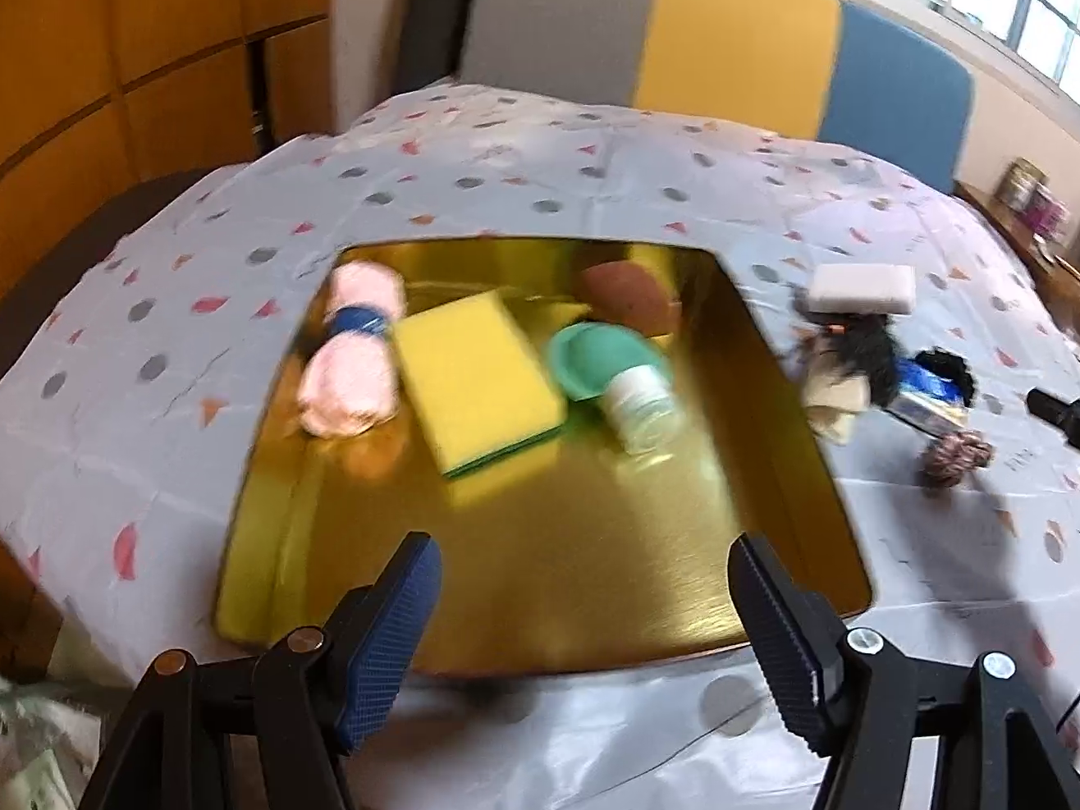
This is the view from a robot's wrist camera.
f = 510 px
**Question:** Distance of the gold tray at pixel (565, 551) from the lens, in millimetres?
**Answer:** 242mm

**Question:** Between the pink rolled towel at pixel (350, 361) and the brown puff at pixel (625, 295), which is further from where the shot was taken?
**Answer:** the brown puff

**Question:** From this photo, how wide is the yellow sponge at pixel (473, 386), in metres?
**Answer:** 0.075m

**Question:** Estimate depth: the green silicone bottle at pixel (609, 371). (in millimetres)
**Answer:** 277mm

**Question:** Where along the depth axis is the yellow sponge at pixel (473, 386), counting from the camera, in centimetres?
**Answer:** 26.3cm

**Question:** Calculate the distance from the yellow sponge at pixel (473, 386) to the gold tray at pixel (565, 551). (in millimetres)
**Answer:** 98mm

